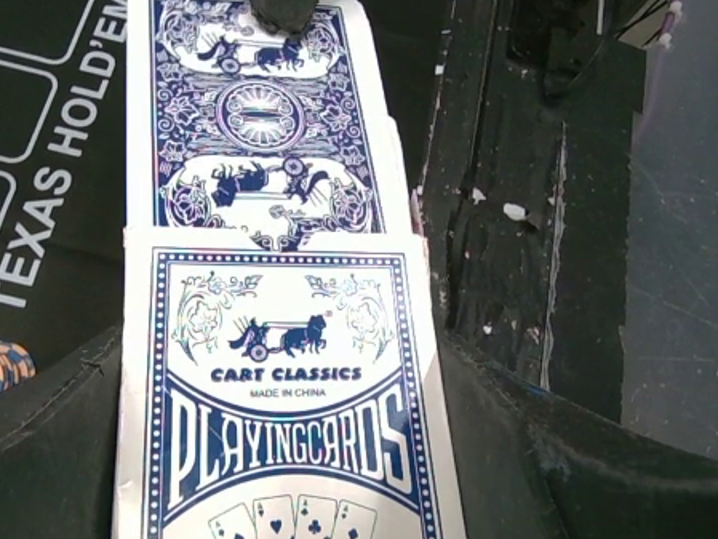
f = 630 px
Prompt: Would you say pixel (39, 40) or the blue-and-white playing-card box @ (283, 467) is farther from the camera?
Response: pixel (39, 40)

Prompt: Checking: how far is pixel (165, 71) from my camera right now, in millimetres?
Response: about 147 mm

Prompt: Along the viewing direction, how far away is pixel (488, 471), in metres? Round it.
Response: about 0.11 m

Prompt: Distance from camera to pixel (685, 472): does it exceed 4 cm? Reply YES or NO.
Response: YES

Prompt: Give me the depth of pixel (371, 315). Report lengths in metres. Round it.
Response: about 0.13 m

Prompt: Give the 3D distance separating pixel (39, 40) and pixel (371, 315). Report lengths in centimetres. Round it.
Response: about 40 cm

